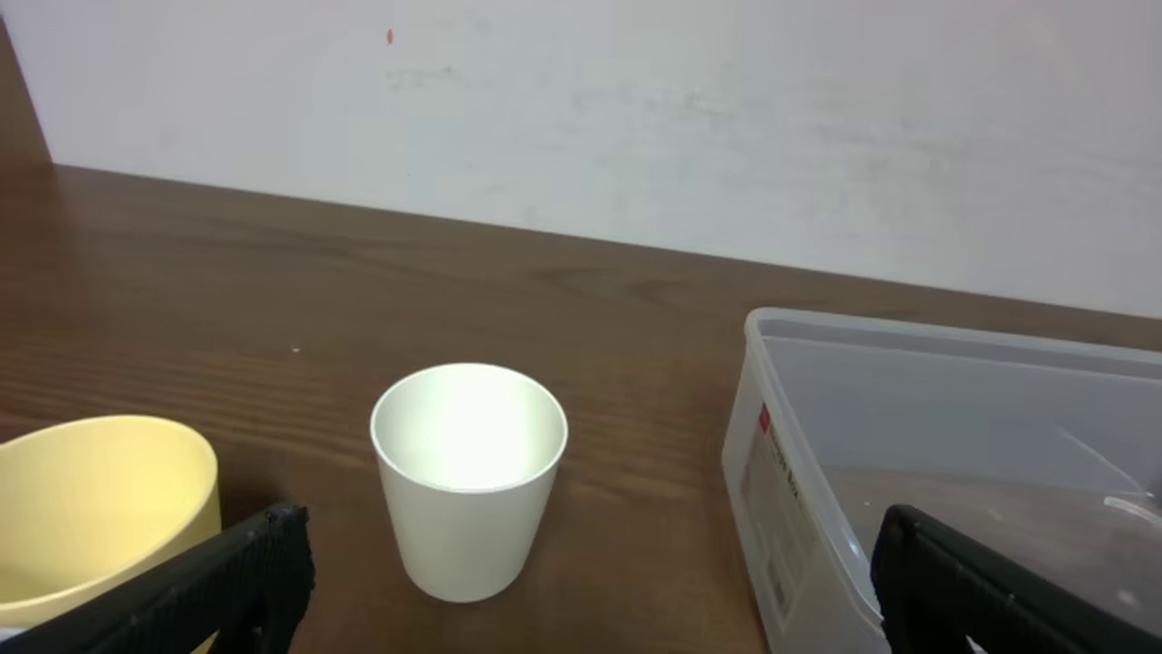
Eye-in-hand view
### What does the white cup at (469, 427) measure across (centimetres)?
Approx. 6.7 cm.

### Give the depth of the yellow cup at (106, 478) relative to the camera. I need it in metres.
Approx. 0.218 m.

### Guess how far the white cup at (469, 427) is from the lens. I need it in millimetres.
Approx. 274 mm.

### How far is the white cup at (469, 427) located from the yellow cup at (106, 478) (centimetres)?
Approx. 13.8 cm.

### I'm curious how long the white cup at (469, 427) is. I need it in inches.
Approx. 3.9 in.

